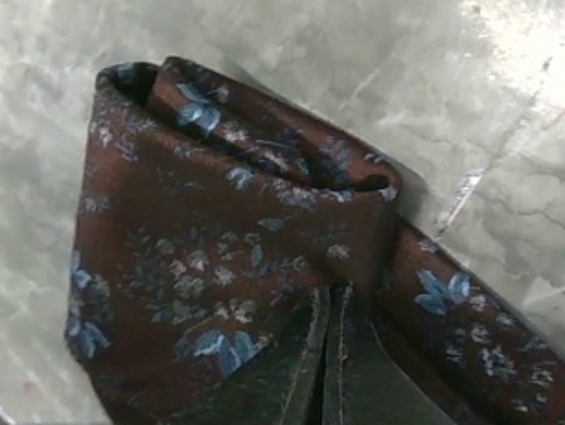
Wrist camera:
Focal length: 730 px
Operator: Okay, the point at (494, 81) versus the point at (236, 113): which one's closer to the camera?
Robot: The point at (494, 81)
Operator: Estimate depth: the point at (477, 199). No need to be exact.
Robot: 13 centimetres
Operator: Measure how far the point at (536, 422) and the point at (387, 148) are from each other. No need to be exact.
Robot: 6 centimetres
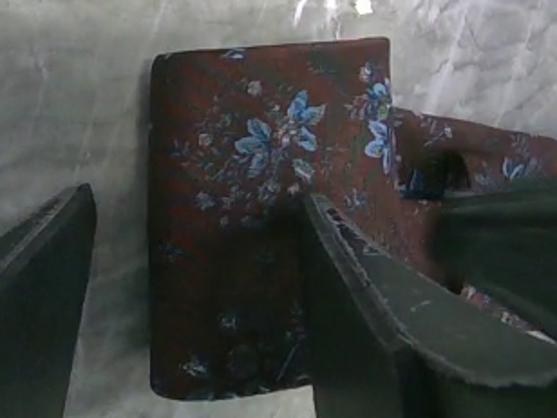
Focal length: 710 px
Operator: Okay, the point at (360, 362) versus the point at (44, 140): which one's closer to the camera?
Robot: The point at (360, 362)
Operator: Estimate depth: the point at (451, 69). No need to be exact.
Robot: 21 centimetres
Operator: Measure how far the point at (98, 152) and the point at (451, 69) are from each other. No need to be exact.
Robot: 11 centimetres
